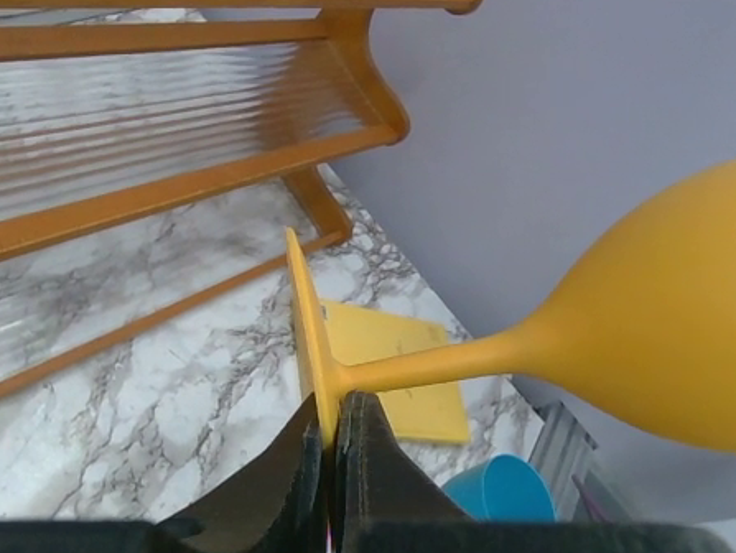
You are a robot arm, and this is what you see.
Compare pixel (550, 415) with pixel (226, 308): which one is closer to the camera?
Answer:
pixel (226, 308)
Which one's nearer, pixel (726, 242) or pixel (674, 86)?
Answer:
pixel (726, 242)
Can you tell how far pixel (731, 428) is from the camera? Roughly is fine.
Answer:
14 centimeters
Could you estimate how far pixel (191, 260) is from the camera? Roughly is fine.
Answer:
62 centimeters
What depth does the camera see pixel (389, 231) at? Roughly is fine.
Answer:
88 centimeters
